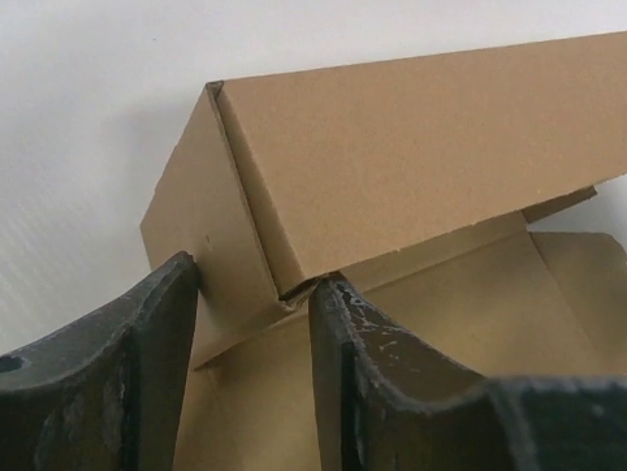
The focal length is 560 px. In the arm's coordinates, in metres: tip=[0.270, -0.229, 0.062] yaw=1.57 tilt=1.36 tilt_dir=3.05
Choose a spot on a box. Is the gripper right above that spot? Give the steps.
Box: pixel (367, 171)
Spot straight below the gripper: (252, 265)
Error right in the picture ~ 0.015 m
Error up in the picture ~ 0.012 m
Picture right, in the arm's axes = (cos(yaw), sin(yaw)) = (cos(1.57), sin(1.57)) = (0.001, 1.000)
Picture up, in the arm's axes = (-sin(yaw), cos(yaw)) = (-1.000, 0.001)
Move = error right * picture right + error up * picture up = 0.015 * (0.001, 1.000) + 0.012 * (-1.000, 0.001) = (-0.012, 0.015) m
Target = tip + move = (0.270, -0.229) + (-0.012, 0.015) = (0.258, -0.214) m
Distance to move = sqrt((-0.012)**2 + 0.015**2) = 0.019 m
Lined up (within 0.02 m)? 0.019 < 0.02, so yes
